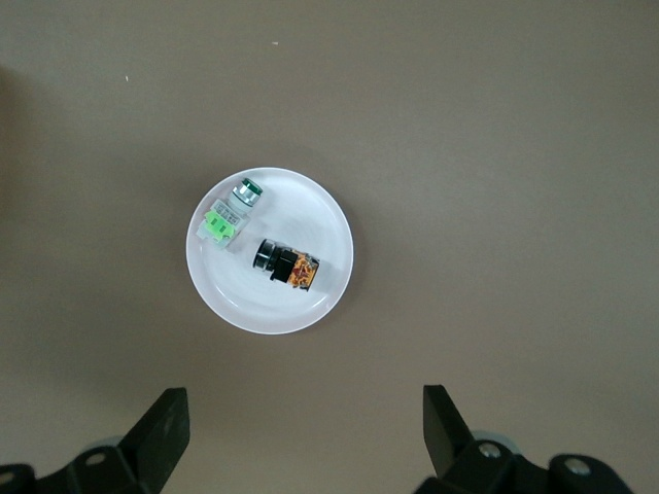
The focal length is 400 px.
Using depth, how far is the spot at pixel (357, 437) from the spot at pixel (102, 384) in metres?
about 0.319 metres

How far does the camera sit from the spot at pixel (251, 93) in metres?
about 0.427 metres

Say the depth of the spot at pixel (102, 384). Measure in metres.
about 0.484 metres

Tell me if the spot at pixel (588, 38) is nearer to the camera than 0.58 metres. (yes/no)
yes

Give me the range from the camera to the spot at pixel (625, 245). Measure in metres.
about 0.431 metres

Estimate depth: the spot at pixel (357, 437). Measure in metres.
about 0.478 metres

